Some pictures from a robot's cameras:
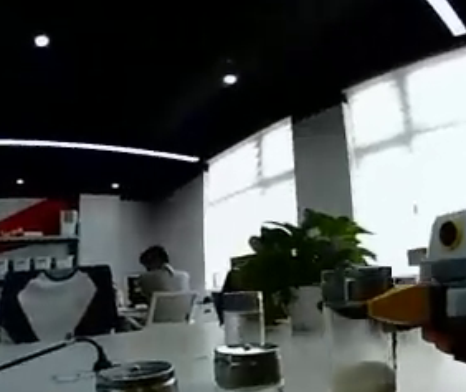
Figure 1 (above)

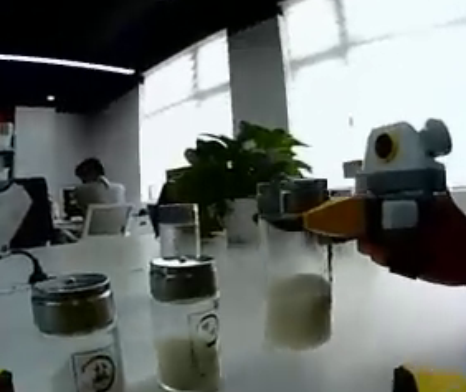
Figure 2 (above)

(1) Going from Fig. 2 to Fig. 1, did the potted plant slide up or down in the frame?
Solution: down
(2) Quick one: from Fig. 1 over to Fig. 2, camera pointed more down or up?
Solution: down
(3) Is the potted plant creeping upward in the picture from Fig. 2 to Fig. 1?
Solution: no
